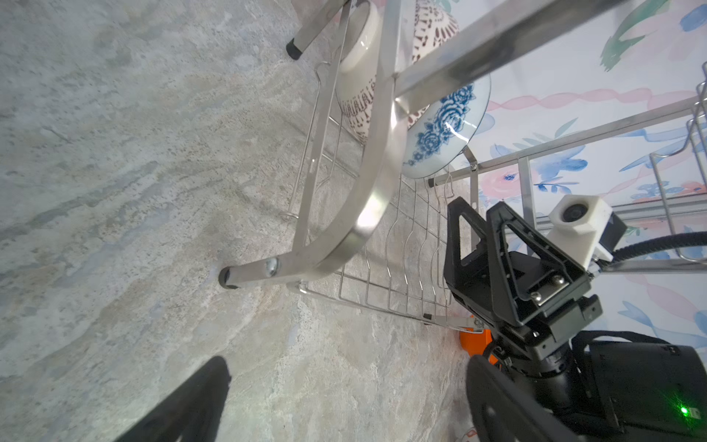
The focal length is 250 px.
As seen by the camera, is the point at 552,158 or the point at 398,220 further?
the point at 552,158

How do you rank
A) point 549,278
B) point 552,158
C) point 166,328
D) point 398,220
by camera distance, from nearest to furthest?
point 166,328 < point 549,278 < point 398,220 < point 552,158

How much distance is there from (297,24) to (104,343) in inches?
12.19

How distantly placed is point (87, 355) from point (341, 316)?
18.8cm

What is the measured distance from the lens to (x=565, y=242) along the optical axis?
21.2 centimetres

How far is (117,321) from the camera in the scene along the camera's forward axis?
0.142 meters

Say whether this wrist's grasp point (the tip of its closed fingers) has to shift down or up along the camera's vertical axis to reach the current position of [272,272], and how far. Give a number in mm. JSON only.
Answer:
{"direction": "up", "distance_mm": 28}

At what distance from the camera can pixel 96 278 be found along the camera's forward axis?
13.8 cm

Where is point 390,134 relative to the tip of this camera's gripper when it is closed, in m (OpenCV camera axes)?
(0.016, -0.083, -0.001)

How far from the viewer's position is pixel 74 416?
126 millimetres

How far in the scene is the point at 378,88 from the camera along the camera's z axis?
10.5 cm

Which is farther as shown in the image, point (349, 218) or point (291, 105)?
point (291, 105)

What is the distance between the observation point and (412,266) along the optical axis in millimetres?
378

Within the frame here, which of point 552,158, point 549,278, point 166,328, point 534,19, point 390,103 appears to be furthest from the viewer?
point 552,158

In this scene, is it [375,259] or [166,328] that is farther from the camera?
[375,259]

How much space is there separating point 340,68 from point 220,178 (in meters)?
0.121

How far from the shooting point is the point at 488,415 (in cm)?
8.1

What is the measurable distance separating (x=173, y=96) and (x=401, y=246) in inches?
11.71

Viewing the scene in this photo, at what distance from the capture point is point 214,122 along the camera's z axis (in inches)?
7.64

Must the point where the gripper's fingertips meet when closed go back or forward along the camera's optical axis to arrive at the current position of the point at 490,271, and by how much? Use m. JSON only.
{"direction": "forward", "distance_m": 0.087}

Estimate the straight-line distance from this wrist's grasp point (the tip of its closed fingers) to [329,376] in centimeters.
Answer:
17.2

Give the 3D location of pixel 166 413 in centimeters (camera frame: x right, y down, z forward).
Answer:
(-4.9, 4.7, 6.6)

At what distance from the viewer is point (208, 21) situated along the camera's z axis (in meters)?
0.201

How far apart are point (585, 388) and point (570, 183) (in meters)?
0.541

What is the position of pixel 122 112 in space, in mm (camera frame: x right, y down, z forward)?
(-142, -66, 155)

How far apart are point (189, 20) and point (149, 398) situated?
0.814 ft

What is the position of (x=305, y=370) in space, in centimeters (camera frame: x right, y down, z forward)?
(-3.9, 12.3, 22.4)
